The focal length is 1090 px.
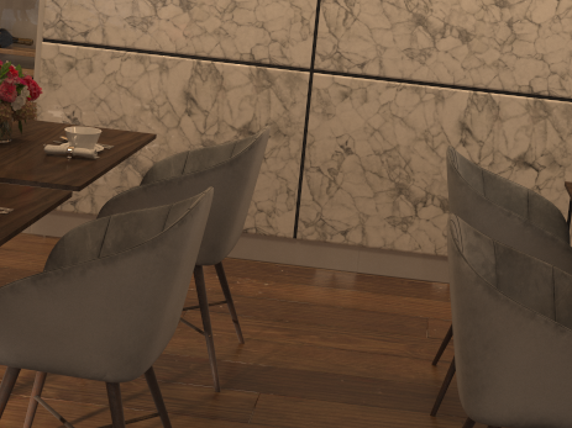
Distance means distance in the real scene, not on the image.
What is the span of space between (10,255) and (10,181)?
162 centimetres

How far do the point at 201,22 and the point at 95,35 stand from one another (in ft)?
1.62

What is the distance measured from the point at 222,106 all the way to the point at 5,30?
107 cm

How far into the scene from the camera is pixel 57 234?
17.5ft

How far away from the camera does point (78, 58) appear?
509 centimetres

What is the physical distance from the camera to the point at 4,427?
11.5ft

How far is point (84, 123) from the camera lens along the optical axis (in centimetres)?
517

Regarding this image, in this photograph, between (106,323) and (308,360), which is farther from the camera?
(308,360)

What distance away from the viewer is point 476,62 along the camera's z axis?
4.84 metres

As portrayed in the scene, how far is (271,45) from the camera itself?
4.95 m

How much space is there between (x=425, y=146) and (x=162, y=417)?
2153 mm

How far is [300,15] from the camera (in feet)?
16.1

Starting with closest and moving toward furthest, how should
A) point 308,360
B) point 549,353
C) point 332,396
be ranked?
point 549,353
point 332,396
point 308,360

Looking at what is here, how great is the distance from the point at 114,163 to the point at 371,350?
1.24 m

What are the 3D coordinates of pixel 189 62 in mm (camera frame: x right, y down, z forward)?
(-440, -692, 5023)

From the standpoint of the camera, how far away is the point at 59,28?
507 cm

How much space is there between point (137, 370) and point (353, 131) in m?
2.39

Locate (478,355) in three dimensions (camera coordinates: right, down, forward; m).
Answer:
(0.47, 0.34, 2.68)

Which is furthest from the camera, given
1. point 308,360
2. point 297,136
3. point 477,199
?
point 297,136

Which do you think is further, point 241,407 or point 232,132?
point 232,132

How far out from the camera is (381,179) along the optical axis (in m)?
5.03

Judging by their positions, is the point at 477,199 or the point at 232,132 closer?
the point at 477,199

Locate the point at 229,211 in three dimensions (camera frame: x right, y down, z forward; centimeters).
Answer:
(-19, -1, 370)
